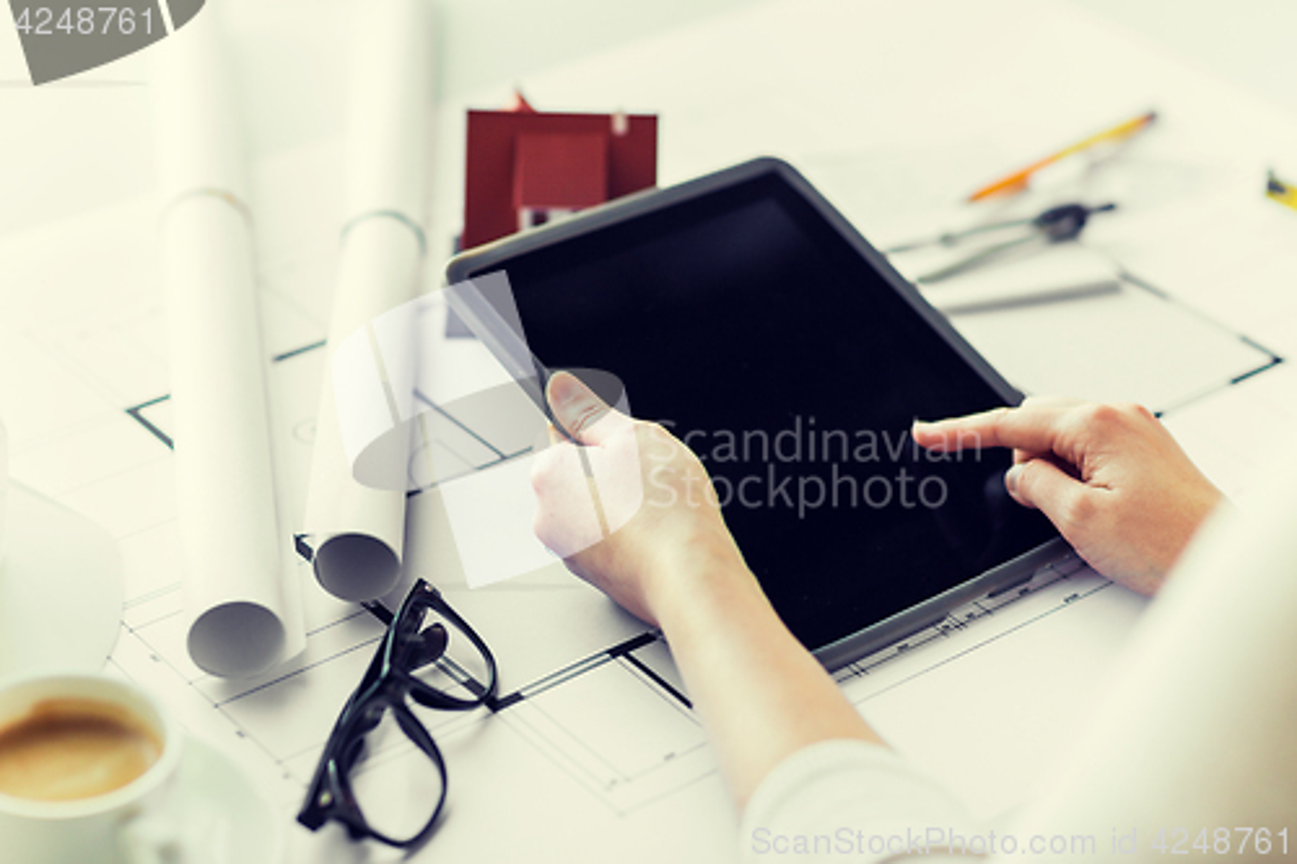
Which one's further back, the black eyeglasses or the orange pen? Answer in a sentence.
The orange pen is the more distant one.

What distance separates the surface at (x=1028, y=530) from the camera (inches)? Roughly is fine. Tell me briefly.
Around 30 inches.

Estimate depth: the surface at (x=1137, y=442). Use inches. Roughly is fine. Answer in a sentence.
That's 30 inches.

In this picture, how far from the camera is the red model house (inches)? Roughly is fine. Answer in a sentence.
It's 35 inches away.

Range to the surface at (x=361, y=528) (inches)? Roughly is fine. Tell me briefly.
Maybe 29 inches.

